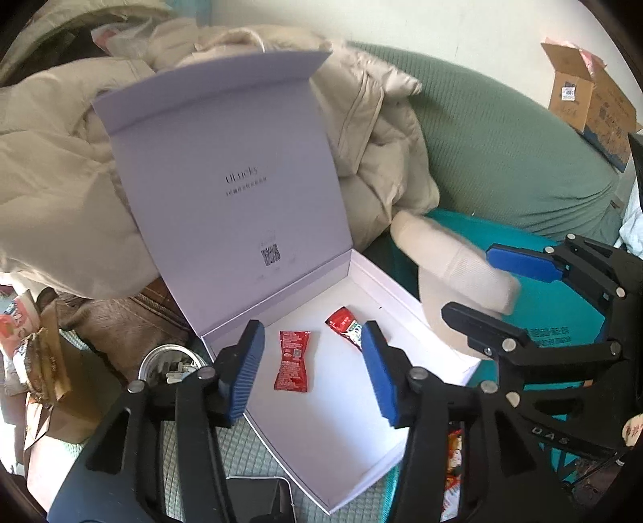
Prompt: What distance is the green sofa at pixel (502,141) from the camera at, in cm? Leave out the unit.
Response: 36

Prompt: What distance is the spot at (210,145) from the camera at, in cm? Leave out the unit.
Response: 20

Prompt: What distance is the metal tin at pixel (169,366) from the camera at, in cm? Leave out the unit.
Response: 20

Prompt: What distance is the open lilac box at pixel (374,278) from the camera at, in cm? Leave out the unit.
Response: 31

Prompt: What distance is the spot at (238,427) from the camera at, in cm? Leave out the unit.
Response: 22

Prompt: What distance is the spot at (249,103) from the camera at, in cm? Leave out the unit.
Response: 21

